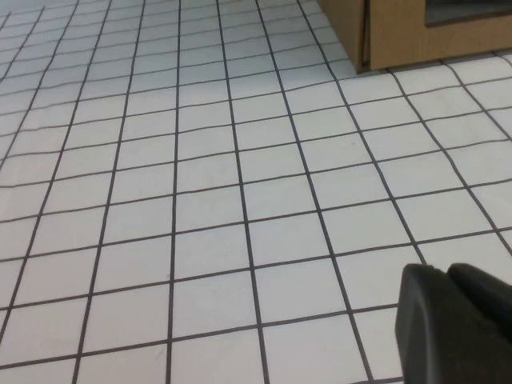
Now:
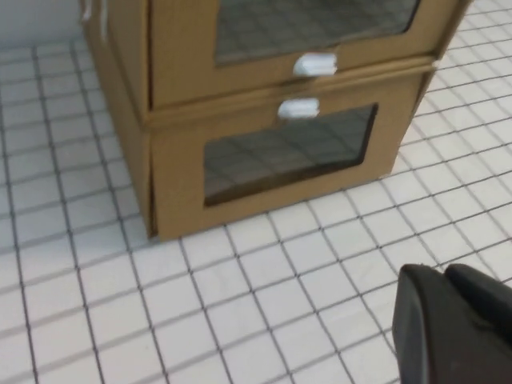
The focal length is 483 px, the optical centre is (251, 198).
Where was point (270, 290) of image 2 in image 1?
[507, 110]
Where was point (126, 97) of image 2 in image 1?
out of view
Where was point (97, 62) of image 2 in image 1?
out of view
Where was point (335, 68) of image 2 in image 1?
out of view
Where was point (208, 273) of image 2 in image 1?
[426, 96]
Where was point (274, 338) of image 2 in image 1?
out of view
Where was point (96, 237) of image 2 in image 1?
[302, 71]
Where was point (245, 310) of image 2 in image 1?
[474, 124]
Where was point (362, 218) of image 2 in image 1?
out of view
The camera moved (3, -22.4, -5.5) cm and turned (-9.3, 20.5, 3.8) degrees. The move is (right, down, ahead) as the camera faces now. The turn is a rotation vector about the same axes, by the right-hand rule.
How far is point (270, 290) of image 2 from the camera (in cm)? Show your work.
Same point in image 1: (507, 110)
Lens distortion: small
Without the rotation = (507, 110) rotated by (9.3, -20.5, -3.8) degrees = (312, 29)
Disparity in y = 29 - 290 = -261 px
Pixels from centre = 29 - 198 = -169 px
Depth = (focal length × move down - pixels from centre × move ahead) / disparity = (483 × (-22.4) - (-169) × (-5.5)) / (-261) = (-10819.2 - 929.5) / (-261) = -11748.7 / (-261) = 45.0 cm
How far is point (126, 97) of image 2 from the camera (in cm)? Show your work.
Same point in image 1: out of view, so can't triangulate
Depth by eye ≈ 41.5 cm
